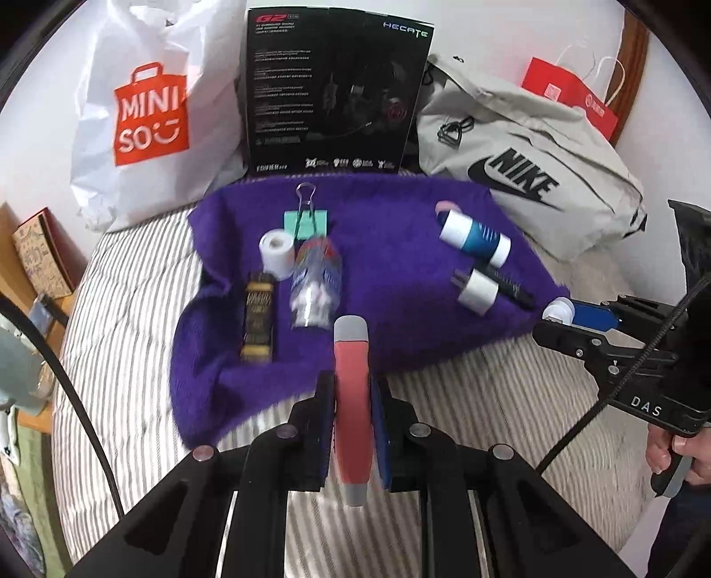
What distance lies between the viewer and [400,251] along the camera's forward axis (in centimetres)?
26.5

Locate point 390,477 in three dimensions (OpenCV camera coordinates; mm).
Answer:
(11, 47, 65)

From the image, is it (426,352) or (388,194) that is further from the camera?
(388,194)

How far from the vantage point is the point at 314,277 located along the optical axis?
0.624 ft

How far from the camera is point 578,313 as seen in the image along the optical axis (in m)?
0.151

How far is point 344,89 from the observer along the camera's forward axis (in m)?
0.242

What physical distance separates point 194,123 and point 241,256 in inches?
5.88

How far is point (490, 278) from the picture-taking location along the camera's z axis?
24.9 cm

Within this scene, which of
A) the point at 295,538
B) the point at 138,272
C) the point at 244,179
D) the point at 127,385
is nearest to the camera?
the point at 295,538

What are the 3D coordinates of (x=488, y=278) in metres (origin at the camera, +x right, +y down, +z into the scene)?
(0.138, -0.030, 0.249)

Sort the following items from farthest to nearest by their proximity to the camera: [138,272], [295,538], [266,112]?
[266,112]
[138,272]
[295,538]

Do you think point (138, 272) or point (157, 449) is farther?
point (138, 272)

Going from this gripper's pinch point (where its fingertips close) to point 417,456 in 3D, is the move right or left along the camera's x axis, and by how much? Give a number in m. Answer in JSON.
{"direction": "right", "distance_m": 0.020}

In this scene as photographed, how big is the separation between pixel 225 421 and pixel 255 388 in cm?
3.4

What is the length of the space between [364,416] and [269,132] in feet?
1.059

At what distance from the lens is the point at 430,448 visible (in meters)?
0.069

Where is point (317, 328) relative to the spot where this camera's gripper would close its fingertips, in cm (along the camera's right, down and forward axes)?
(-2.2, -2.1, 5.1)

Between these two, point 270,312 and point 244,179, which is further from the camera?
point 244,179

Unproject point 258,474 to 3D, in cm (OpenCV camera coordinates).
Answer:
(-2.4, 4.3, 5.9)

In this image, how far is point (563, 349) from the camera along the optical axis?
0.437ft

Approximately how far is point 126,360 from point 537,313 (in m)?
0.362

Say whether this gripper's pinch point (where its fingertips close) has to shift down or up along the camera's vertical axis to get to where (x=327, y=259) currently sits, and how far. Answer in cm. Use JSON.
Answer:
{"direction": "up", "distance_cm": 7.1}

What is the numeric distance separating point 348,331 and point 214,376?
84 mm

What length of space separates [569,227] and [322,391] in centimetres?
37.7

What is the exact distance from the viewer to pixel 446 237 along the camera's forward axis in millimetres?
266

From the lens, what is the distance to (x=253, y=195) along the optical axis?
0.255 metres

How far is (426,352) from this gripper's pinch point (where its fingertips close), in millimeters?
72
